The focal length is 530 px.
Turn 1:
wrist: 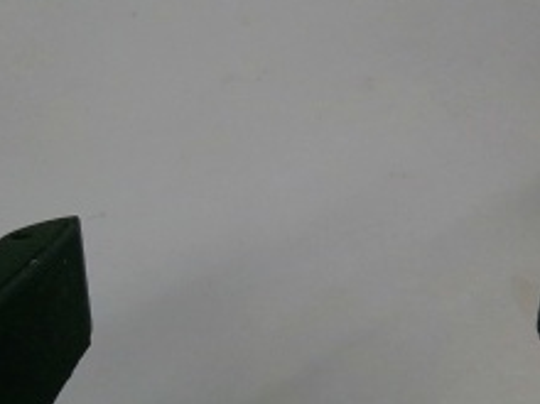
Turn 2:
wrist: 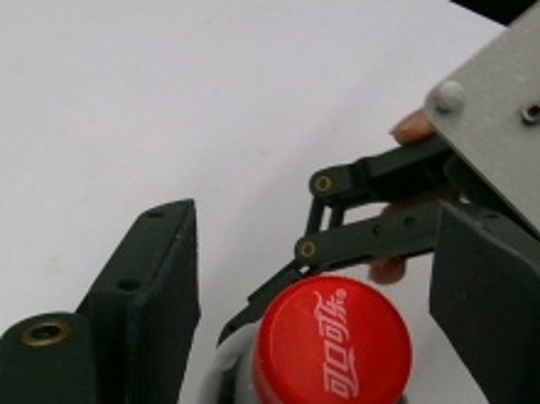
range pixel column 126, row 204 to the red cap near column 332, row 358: 26.6 cm
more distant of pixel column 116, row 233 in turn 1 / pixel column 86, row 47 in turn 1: pixel column 86, row 47 in turn 1
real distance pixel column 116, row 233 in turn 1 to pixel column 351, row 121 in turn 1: 13.3 cm
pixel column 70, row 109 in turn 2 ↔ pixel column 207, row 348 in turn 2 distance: 19.5 cm
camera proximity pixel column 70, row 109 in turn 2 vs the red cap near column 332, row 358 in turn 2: the red cap near column 332, row 358 in turn 2
